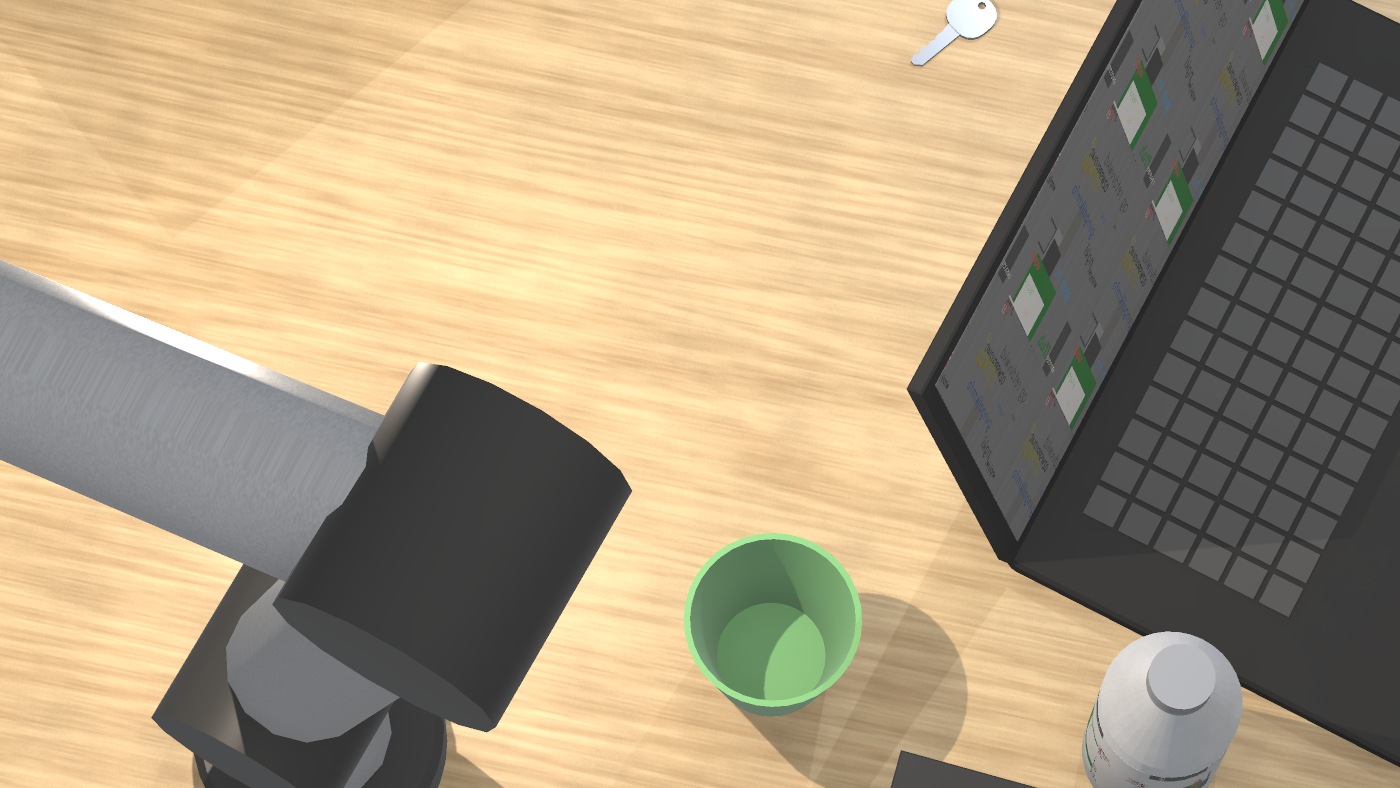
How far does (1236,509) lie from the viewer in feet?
7.41

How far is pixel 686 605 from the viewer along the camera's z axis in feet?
7.14

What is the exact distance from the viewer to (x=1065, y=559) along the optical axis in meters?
2.25

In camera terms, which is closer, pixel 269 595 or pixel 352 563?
pixel 352 563

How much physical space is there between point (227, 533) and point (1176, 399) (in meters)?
0.73

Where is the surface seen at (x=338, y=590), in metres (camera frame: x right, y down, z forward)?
(-0.125, 0.068, 1.612)

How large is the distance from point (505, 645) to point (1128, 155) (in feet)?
2.15

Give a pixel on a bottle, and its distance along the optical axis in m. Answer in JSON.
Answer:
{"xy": [1162, 715], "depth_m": 2.096}

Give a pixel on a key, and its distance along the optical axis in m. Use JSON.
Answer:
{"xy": [960, 25], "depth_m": 2.339}

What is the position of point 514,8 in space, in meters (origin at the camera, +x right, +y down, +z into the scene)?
(-0.094, -0.194, 2.346)

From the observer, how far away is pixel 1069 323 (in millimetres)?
2198

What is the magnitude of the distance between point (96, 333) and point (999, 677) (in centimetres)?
68.2

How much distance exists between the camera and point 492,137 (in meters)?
2.33

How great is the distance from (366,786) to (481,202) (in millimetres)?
309

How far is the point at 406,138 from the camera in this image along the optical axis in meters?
2.33

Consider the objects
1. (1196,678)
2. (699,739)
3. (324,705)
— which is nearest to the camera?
(324,705)

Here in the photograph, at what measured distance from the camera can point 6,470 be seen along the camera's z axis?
7.478 ft

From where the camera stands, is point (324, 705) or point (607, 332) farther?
point (607, 332)

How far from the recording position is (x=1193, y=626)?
2243mm
